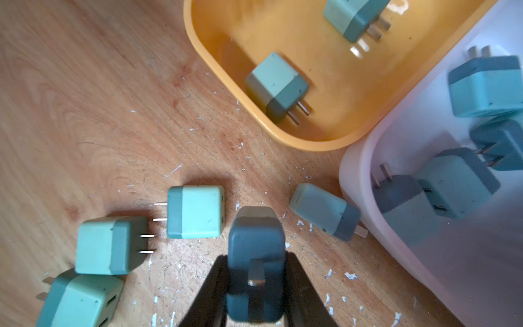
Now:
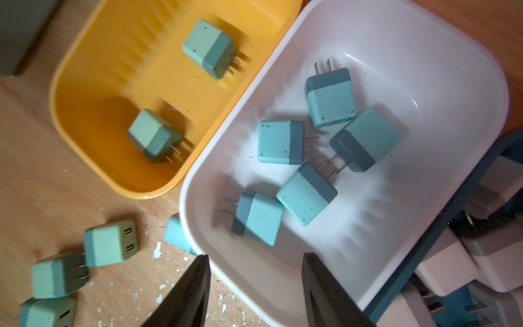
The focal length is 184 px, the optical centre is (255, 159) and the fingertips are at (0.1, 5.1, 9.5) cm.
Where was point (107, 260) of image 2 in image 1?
[198, 231]
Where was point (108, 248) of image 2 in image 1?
[202, 215]
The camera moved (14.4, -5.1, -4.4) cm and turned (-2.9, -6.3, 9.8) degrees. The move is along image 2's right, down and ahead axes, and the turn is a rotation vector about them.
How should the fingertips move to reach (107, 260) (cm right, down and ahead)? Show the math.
Same point in image 1: (198, 231)
Lens distortion: small
Without the rotation = (198, 231) rotated by (2.9, 6.3, -9.8) degrees = (232, 225)
Shift in x = 232 − 107 = 125 px
Pixels from centre = 232 − 255 = -23 px
Depth = (focal length × move right − pixels from centre × move ahead) / shift = (184 × 14.4 − (-23) × (-4.4)) / 125 = (2649.6 − 101.2) / 125 = 2548.4 / 125 = 20.4 cm
Right of the camera ≈ -16.5 cm
Down from the camera ≈ 10.5 cm
From the fingertips = (right, down, depth) − fingertips = (-16.5, 10.5, 20.4) − (0.1, 5.1, 9.5) = (-16.6, 5.4, 10.9) cm
Between the fingers? no
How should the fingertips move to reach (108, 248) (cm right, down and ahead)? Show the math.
Same point in image 1: (202, 215)
Lens distortion: small
Without the rotation = (202, 215) rotated by (2.9, 6.3, -9.8) degrees = (233, 210)
Shift in x = 233 − 108 = 125 px
Pixels from centre = 233 − 255 = -22 px
Depth = (focal length × move right − pixels from centre × move ahead) / shift = (184 × 14.4 − (-22) × (-4.4)) / 125 = (2649.6 − 96.8) / 125 = 2552.8 / 125 = 20.4 cm
Right of the camera ≈ -16.4 cm
Down from the camera ≈ 9.3 cm
From the fingertips = (right, down, depth) − fingertips = (-16.4, 9.3, 20.4) − (0.1, 5.1, 9.5) = (-16.5, 4.2, 10.9) cm
Between the fingers? no
